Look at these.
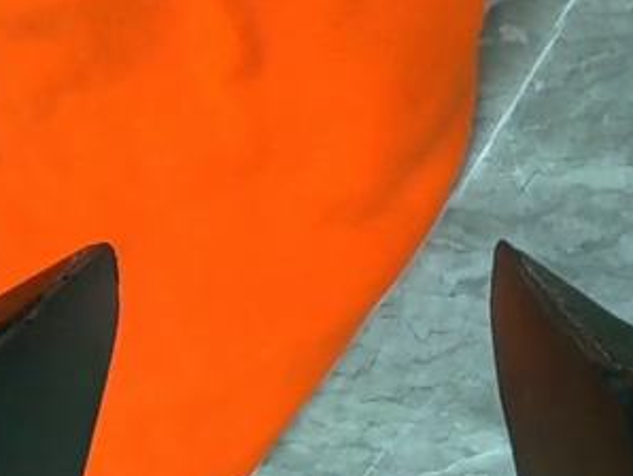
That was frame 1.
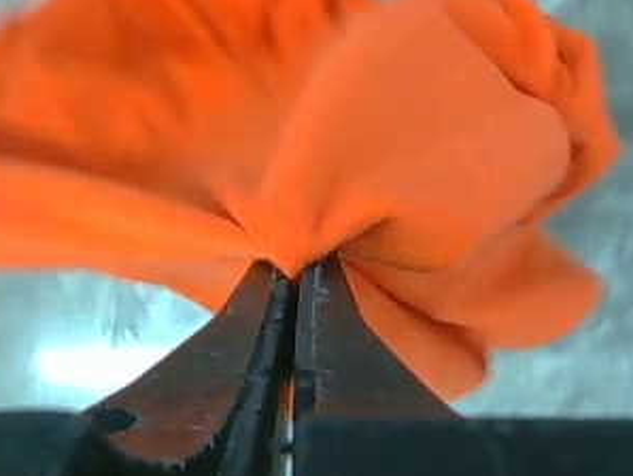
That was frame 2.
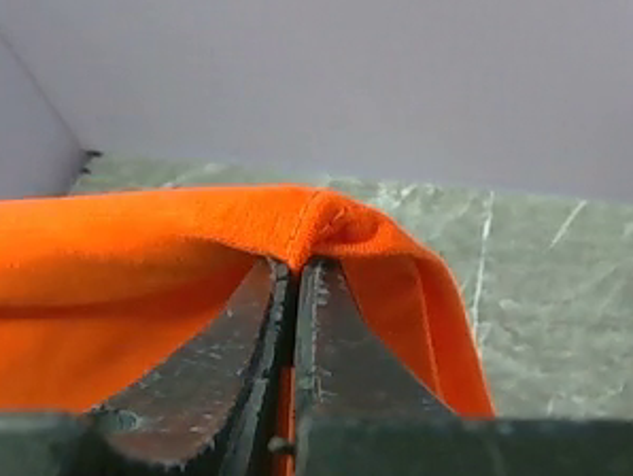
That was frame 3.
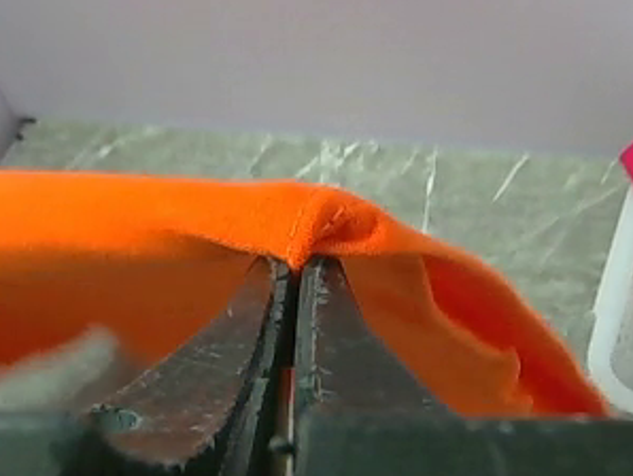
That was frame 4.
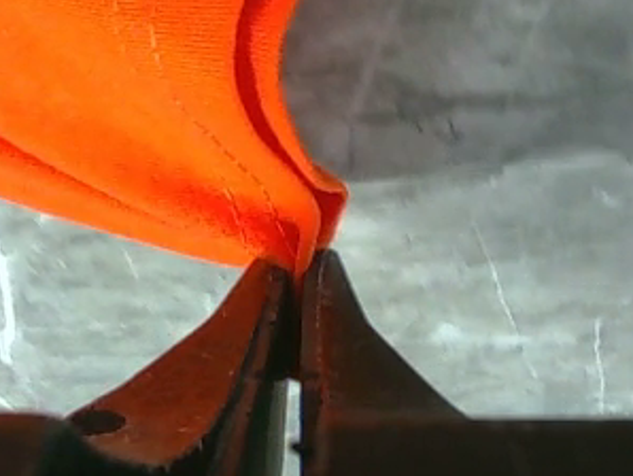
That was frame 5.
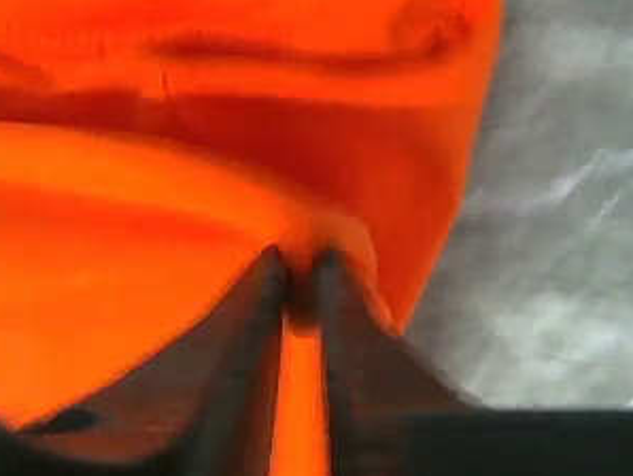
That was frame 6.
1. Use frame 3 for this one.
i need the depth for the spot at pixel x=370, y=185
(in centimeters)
The spot at pixel x=370, y=185 lies at roughly 90.9 centimetres from the camera.
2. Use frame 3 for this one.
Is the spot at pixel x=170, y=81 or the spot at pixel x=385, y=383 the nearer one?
Out of the spot at pixel x=170, y=81 and the spot at pixel x=385, y=383, closest to the camera is the spot at pixel x=385, y=383.
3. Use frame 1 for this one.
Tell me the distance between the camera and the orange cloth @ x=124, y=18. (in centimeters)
The image puts the orange cloth @ x=124, y=18 at a depth of 25.1 centimetres.
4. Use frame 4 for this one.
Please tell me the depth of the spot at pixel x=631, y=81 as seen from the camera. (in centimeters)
The camera depth at the spot at pixel x=631, y=81 is 69.0 centimetres.
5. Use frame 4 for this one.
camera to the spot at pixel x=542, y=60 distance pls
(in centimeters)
The depth of the spot at pixel x=542, y=60 is 70.3 centimetres.
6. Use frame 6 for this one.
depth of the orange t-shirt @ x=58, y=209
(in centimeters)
The orange t-shirt @ x=58, y=209 lies at roughly 18.5 centimetres from the camera.
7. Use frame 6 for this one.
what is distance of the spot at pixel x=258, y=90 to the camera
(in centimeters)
The spot at pixel x=258, y=90 lies at roughly 20.4 centimetres from the camera.
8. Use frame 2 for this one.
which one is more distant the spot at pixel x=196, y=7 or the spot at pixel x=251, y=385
Looking at the spot at pixel x=196, y=7 and the spot at pixel x=251, y=385, the one further back is the spot at pixel x=196, y=7.
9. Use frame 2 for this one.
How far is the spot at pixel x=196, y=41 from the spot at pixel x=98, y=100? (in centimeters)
The distance of the spot at pixel x=196, y=41 from the spot at pixel x=98, y=100 is about 5.4 centimetres.
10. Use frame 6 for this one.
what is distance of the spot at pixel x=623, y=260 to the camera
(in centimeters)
The estimated depth of the spot at pixel x=623, y=260 from the camera is 22.5 centimetres.
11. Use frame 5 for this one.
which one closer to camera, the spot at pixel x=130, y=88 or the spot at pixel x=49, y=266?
Comparing the spot at pixel x=130, y=88 and the spot at pixel x=49, y=266, the smaller distance from the camera belongs to the spot at pixel x=130, y=88.
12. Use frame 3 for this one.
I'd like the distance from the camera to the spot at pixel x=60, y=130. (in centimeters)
The spot at pixel x=60, y=130 has a depth from the camera of 111.0 centimetres.
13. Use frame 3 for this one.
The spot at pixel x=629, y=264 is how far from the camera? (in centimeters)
Seen from the camera, the spot at pixel x=629, y=264 lies at a depth of 74.4 centimetres.
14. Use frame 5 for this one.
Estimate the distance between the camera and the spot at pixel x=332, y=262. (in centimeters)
Relative to the camera, the spot at pixel x=332, y=262 sits at a depth of 13.5 centimetres.
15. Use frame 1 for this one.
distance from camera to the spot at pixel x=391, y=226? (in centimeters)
Looking through the camera, the spot at pixel x=391, y=226 is about 27.1 centimetres away.
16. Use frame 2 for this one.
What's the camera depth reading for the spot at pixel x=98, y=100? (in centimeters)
The distance between the lens and the spot at pixel x=98, y=100 is 39.5 centimetres.
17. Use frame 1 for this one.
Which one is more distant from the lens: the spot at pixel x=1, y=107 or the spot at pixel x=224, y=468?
Of the spot at pixel x=1, y=107 and the spot at pixel x=224, y=468, the one farther from the camera is the spot at pixel x=224, y=468.
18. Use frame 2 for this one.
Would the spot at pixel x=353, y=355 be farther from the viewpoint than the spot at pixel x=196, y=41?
no
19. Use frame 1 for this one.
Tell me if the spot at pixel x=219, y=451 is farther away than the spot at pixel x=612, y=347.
yes
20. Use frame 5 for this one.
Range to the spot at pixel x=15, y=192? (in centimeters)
Seen from the camera, the spot at pixel x=15, y=192 lies at a depth of 16.3 centimetres.
